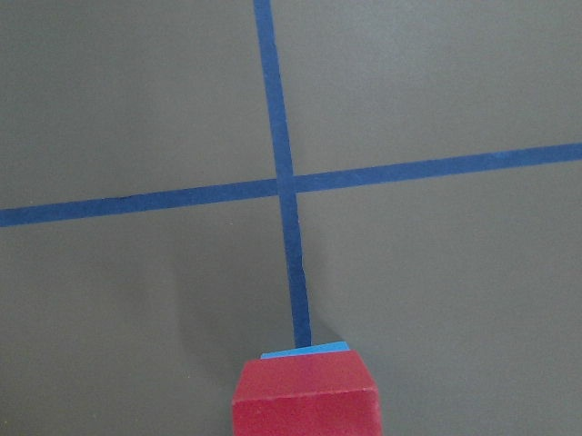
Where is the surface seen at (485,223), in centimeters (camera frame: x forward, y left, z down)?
(24.3, -11.2, 0.2)

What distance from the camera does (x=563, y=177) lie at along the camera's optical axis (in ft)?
0.804

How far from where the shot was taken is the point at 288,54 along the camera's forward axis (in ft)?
0.810

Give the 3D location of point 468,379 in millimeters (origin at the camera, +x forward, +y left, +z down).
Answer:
(240, -101, 91)

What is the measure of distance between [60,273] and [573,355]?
0.298 metres

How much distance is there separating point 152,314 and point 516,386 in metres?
0.212

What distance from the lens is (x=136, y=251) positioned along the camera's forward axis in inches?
9.54

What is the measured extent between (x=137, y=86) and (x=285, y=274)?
13.9 centimetres

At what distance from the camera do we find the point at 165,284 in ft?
0.793

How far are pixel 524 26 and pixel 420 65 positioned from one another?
67 millimetres

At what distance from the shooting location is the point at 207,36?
247mm

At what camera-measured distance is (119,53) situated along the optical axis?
0.810 feet

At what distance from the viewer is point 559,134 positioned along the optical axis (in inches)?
9.68

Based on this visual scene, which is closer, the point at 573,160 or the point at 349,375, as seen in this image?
the point at 349,375

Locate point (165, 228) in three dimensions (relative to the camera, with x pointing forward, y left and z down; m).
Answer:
(0.243, 0.072, 0.005)

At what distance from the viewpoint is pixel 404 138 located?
0.245m

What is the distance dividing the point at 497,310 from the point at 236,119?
186 millimetres

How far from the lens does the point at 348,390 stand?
0.497 feet

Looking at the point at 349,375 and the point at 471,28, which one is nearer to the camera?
the point at 349,375

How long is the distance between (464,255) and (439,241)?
0.016 meters
